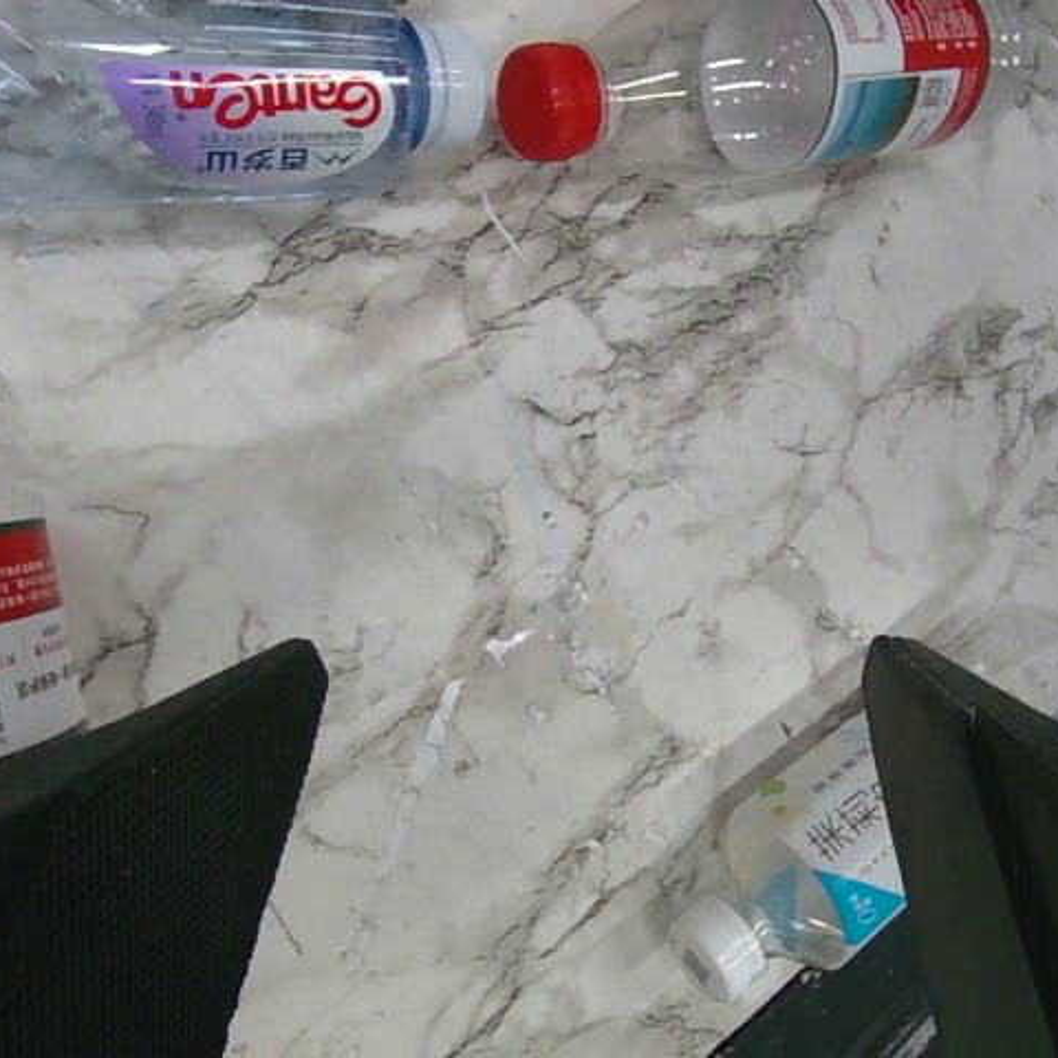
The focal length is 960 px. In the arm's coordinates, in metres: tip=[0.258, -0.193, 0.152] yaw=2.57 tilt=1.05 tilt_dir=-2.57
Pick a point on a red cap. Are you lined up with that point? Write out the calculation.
Red cap: at (554, 100)
Going straight down, the gripper lands at: (306, 623)
Error right in the picture ~ 0.053 m
Error up in the picture ~ 0.146 m
Picture right, in the arm's axes = (cos(yaw), sin(yaw)) = (cos(2.57), sin(2.57)) = (-0.841, 0.541)
Picture up, in the arm's axes = (-sin(yaw), cos(yaw)) = (-0.541, -0.841)
Move = error right * picture right + error up * picture up = 0.053 * (-0.841, 0.541) + 0.146 * (-0.541, -0.841) = (-0.124, -0.094) m
Target = tip + move = (0.258, -0.193) + (-0.124, -0.094) = (0.134, -0.287) m
Length of the move = sqrt((-0.124)**2 + (-0.094)**2) = 0.156 m
Lined up (within 0.02 m)? 0.156 >= 0.02, so no
